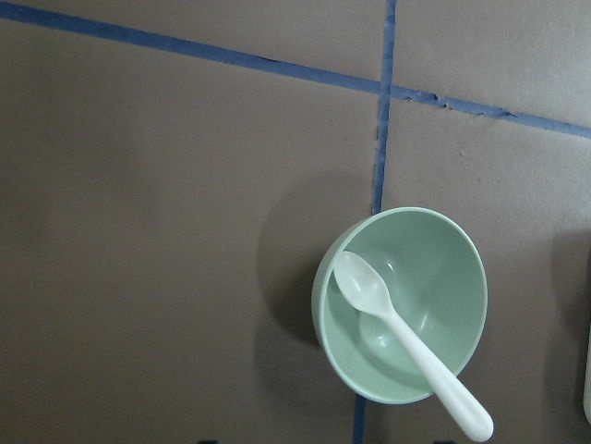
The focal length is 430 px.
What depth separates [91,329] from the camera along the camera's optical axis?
0.891ft

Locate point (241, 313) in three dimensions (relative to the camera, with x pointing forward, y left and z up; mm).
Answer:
(305, 39, -63)

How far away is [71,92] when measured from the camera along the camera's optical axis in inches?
10.34

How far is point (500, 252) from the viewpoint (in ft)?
1.268

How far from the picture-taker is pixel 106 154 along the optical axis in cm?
27.1

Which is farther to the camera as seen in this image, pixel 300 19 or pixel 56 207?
pixel 300 19

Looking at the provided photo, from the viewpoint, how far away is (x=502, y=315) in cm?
39.0

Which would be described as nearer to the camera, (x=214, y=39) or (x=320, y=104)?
(x=214, y=39)

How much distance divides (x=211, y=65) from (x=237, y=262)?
136 mm

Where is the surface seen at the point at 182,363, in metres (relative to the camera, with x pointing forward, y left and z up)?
(0.292, 0.077, -0.094)

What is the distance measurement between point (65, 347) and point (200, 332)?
83 millimetres

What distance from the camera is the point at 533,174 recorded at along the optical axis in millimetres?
397

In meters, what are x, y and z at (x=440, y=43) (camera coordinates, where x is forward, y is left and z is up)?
(0.356, -0.120, 0.149)

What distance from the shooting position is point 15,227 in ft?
0.836

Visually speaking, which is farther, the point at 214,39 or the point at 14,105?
the point at 214,39

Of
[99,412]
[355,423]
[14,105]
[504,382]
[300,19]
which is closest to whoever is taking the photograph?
[14,105]

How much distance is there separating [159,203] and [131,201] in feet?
0.056

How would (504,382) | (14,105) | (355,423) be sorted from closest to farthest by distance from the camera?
(14,105) → (355,423) → (504,382)

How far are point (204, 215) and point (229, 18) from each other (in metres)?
0.137

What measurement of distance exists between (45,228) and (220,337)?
0.431ft

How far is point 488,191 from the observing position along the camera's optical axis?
0.379 meters

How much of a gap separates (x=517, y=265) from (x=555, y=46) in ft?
0.682

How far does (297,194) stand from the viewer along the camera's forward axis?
12.46 inches
